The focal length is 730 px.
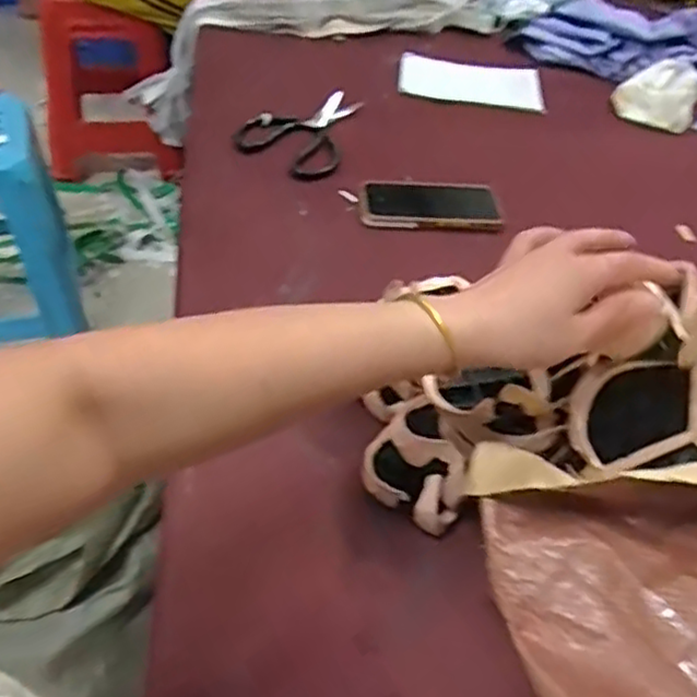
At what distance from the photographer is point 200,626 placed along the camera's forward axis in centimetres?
49.3

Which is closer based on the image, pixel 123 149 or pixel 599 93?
pixel 599 93

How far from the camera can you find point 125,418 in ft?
1.027

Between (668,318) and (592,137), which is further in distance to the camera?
(592,137)

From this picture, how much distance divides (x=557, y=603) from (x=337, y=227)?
517 millimetres

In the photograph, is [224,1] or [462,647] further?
[224,1]

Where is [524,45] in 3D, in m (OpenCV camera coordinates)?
(0.288, -0.495, 1.197)

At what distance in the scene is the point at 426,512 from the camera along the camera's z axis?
1.731ft

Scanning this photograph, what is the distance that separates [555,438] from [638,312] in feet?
0.458

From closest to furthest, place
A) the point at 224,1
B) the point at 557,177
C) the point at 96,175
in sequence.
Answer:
the point at 557,177, the point at 224,1, the point at 96,175

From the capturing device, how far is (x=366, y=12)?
3.773 feet

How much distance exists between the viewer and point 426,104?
1.053m

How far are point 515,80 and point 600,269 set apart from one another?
30.79 inches

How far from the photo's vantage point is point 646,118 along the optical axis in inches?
42.08

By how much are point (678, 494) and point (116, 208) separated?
1.684 m

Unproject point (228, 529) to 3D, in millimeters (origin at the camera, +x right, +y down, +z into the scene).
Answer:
(-88, 134, 541)

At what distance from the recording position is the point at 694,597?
16.11 inches

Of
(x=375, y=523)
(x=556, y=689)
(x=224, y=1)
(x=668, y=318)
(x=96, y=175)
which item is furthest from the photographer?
(x=96, y=175)

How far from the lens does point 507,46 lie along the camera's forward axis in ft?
3.958

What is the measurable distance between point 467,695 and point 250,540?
0.597 ft

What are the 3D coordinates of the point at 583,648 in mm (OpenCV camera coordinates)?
(138, 176, 429)

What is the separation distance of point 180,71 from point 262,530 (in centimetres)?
94.4

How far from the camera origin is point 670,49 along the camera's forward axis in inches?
44.83
